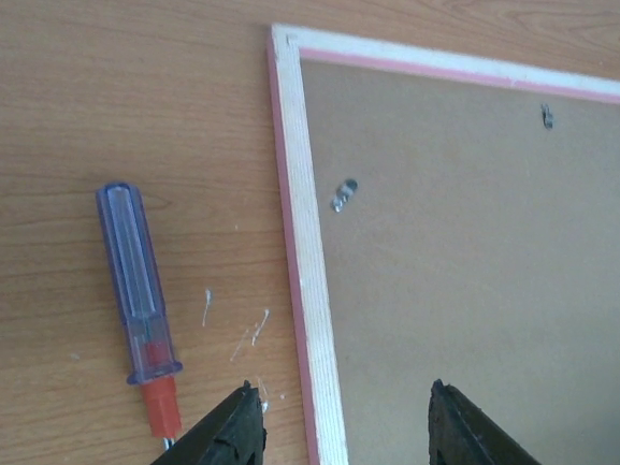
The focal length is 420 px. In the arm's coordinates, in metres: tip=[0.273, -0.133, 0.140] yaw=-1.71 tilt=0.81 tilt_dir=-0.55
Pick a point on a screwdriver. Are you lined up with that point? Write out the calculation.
Screwdriver: at (156, 365)
Where the gripper would land, going straight down: (247, 398)
Gap right in the picture ≈ -0.043 m
Gap up in the picture ≈ 0.014 m
Picture right, in the arm's axes = (cos(yaw), sin(yaw)) = (cos(-1.71), sin(-1.71)) = (-0.139, -0.990)
Picture up, in the arm's axes = (-sin(yaw), cos(yaw)) = (0.990, -0.139)
Move = gap right · picture right + gap up · picture up = -0.043 · (-0.139, -0.990) + 0.014 · (0.990, -0.139) = (0.020, 0.041) m
Goal = tip + move = (0.273, -0.133) + (0.020, 0.041) = (0.293, -0.092) m
Length of the move = √(0.020² + 0.041²) = 0.046 m
Lined up (within 0.02 m)? 0.046 ≥ 0.02, so no
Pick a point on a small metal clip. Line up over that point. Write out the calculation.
Small metal clip: at (347, 188)
Where the gripper would land, going straight down: (247, 398)
Gap right in the picture ≈ 0.054 m
Gap up in the picture ≈ 0.123 m
Picture right, in the arm's axes = (cos(yaw), sin(yaw)) = (cos(-1.71), sin(-1.71)) = (-0.139, -0.990)
Picture up, in the arm's axes = (-sin(yaw), cos(yaw)) = (0.990, -0.139)
Move = gap right · picture right + gap up · picture up = 0.054 · (-0.139, -0.990) + 0.123 · (0.990, -0.139) = (0.114, -0.071) m
Goal = tip + move = (0.273, -0.133) + (0.114, -0.071) = (0.387, -0.204) m
Length of the move = √(0.114² + (-0.071)²) = 0.134 m
Lined up before the move (within 0.02 m)? 0.134 ≥ 0.02, so no
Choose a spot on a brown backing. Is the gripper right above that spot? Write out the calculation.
Brown backing: at (495, 269)
Where the gripper would land, going straight down: (247, 398)
Gap right in the picture ≈ 0.165 m
Gap up in the picture ≈ 0.082 m
Picture right, in the arm's axes = (cos(yaw), sin(yaw)) = (cos(-1.71), sin(-1.71)) = (-0.139, -0.990)
Picture up, in the arm's axes = (-sin(yaw), cos(yaw)) = (0.990, -0.139)
Move = gap right · picture right + gap up · picture up = 0.165 · (-0.139, -0.990) + 0.082 · (0.990, -0.139) = (0.058, -0.175) m
Goal = tip + move = (0.273, -0.133) + (0.058, -0.175) = (0.331, -0.308) m
Length of the move = √(0.058² + (-0.175)²) = 0.184 m
Lined up (within 0.02 m)? 0.184 ≥ 0.02, so no
